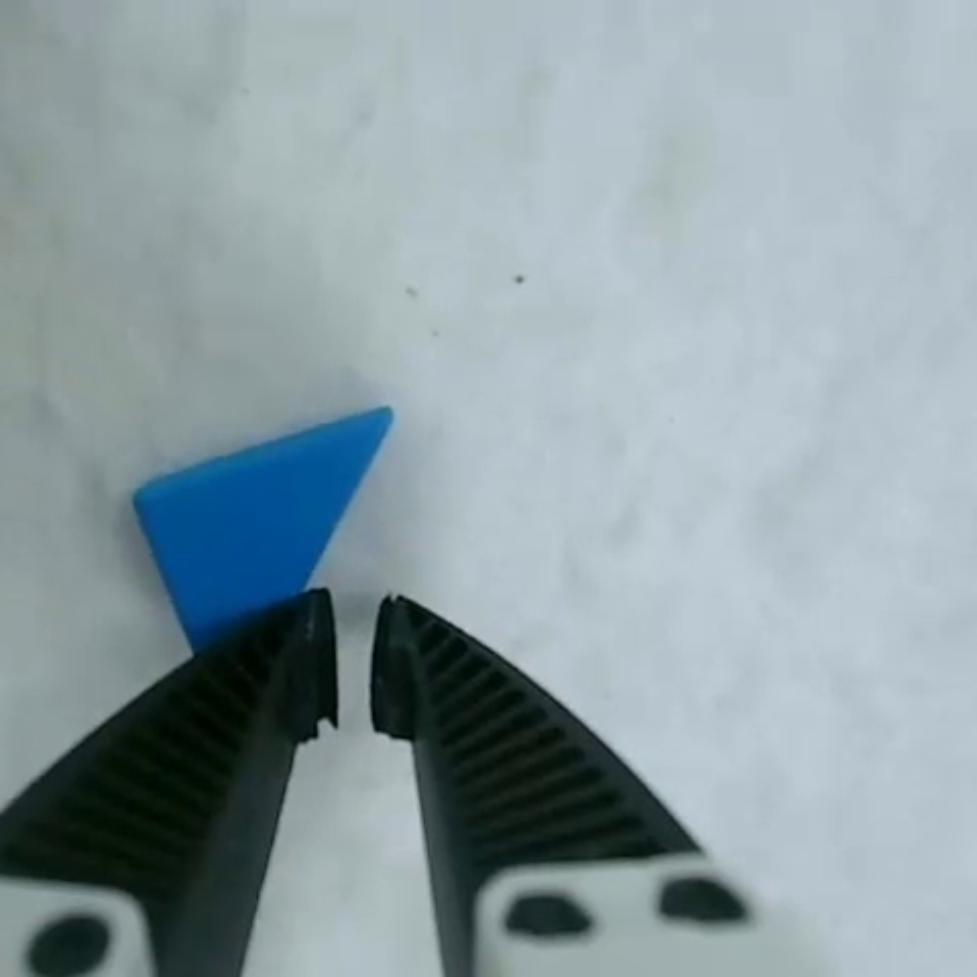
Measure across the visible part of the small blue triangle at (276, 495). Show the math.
Physical size ≈ 1.8 cm
Opposite edges: (256, 446), (310, 576)
Size in the image = √((310 − 256)² + (576 − 446)²) = 141 px
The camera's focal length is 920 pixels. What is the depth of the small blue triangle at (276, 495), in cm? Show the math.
Distance = focal length × physical size / size in the image = 920 × 1.8 / 141 = 11.7 cm
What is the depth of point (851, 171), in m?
0.11
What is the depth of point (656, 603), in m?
0.12
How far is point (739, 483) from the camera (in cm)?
11.9
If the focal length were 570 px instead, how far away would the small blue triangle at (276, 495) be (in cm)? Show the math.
Distance = focal length × physical size / size in the image = 570 × 1.8 / 141 = 7.3 cm
